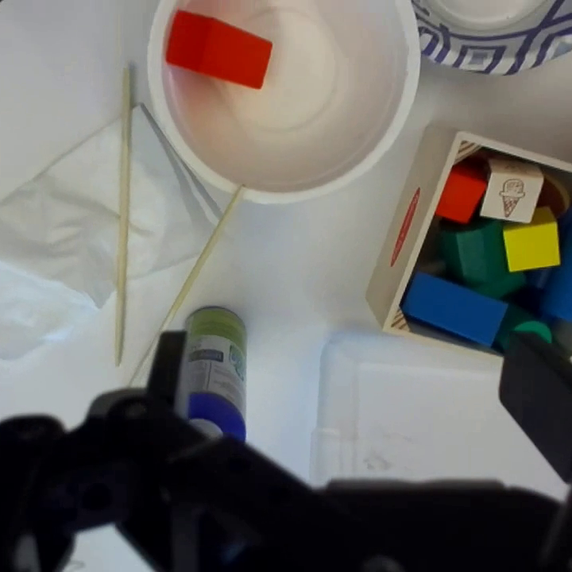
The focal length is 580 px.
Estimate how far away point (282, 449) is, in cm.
47.8
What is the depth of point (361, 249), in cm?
42.1
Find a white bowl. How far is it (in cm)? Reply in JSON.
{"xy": [380, 148], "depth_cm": 34.5}
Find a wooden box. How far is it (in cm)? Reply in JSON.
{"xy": [386, 278], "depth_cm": 39.2}
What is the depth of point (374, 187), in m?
0.41
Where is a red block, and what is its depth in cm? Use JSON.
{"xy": [222, 52], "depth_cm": 32.7}
